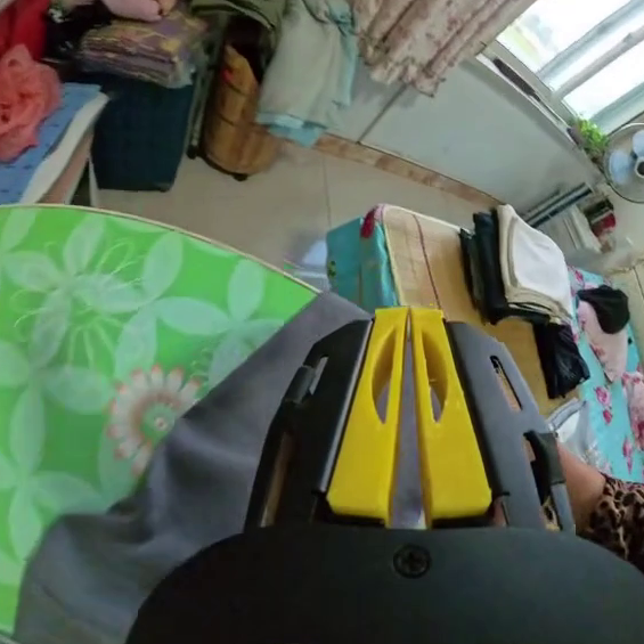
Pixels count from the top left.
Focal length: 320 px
The surface at (461, 200) is at a depth of two hundred nine centimetres.
In the depth comparison of the surface at (464, 92) and the surface at (348, 243), the closer one is the surface at (348, 243).
The straight-line distance between the surface at (393, 295) and the surface at (464, 92) is one hundred twenty-nine centimetres.
The surface at (456, 480) has a depth from the camera of six centimetres.
